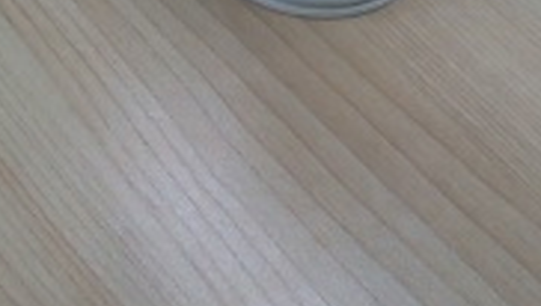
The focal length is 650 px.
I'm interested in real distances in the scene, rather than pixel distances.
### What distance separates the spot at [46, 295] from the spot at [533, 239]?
12 centimetres

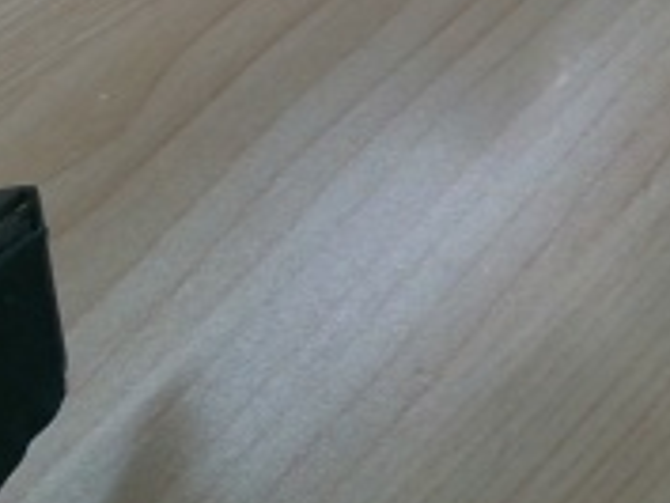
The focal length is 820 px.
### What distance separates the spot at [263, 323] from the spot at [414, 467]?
3 centimetres

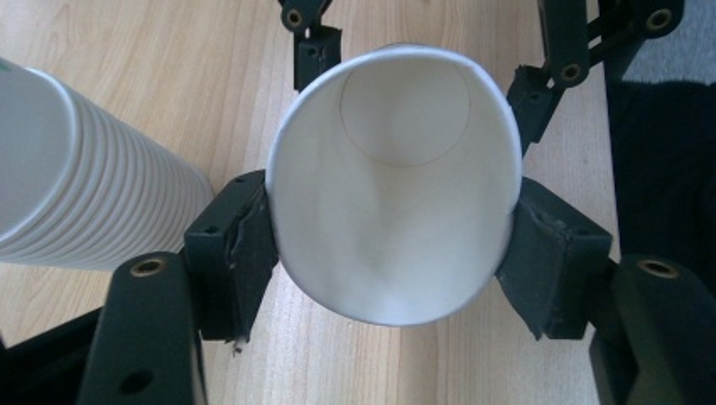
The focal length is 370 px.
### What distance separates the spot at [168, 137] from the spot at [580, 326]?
25 centimetres

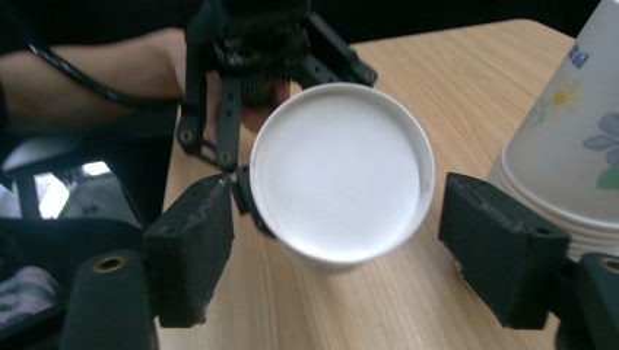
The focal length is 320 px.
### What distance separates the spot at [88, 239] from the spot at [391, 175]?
35 centimetres

